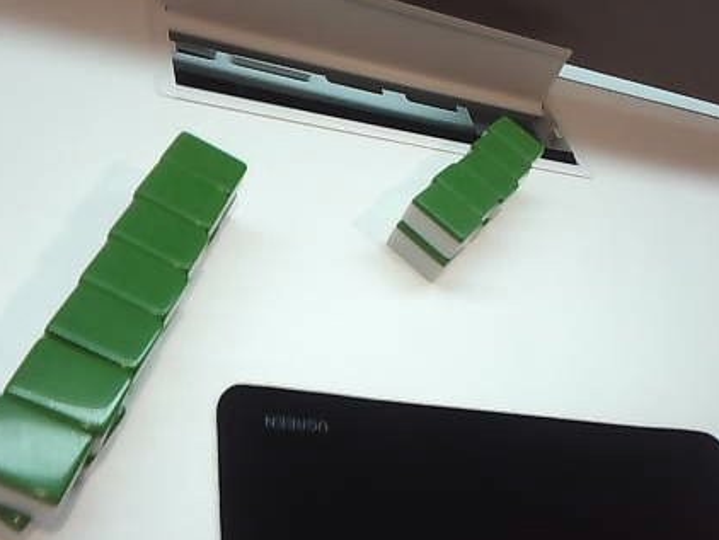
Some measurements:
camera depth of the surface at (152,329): 14.2in
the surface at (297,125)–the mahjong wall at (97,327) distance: 11.2in
